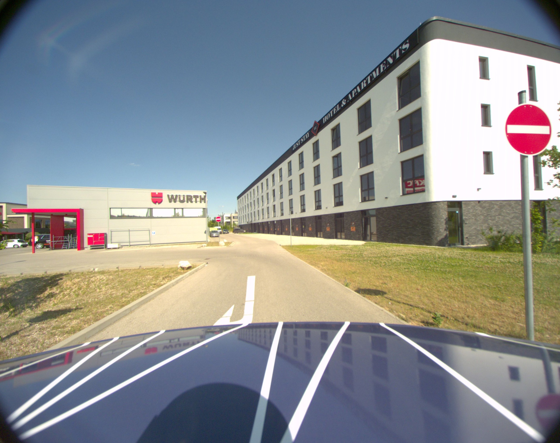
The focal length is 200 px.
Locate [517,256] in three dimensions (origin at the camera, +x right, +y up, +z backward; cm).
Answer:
(994, -137, -828)

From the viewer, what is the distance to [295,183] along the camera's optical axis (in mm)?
31003

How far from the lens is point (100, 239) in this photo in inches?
819

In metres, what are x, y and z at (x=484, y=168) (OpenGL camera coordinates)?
(13.85, 3.73, -13.39)

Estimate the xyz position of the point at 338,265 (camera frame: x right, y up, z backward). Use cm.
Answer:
(239, -175, -825)

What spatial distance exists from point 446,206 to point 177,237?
85.2ft

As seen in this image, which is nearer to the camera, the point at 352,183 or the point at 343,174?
the point at 352,183

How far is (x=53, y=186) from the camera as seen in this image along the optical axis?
65.9 ft

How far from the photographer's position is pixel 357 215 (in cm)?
1863

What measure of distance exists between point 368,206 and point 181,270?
1547 cm

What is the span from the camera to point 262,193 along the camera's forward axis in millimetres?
48274

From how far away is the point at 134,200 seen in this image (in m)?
22.5

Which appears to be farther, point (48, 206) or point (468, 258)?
point (48, 206)

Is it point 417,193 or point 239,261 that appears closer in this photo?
point 239,261

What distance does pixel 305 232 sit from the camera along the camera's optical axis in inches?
1142

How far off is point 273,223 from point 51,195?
100 ft

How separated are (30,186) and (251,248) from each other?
23037mm

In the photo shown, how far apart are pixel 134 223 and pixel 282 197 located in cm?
2313

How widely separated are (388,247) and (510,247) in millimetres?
5515

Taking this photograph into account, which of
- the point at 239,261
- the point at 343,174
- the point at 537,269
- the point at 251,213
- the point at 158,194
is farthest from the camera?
the point at 251,213

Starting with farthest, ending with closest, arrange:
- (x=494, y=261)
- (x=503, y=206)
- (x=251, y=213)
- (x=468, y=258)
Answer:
1. (x=251, y=213)
2. (x=503, y=206)
3. (x=468, y=258)
4. (x=494, y=261)

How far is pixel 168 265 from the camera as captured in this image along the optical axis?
10.9 meters

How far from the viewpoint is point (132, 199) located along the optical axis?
883 inches
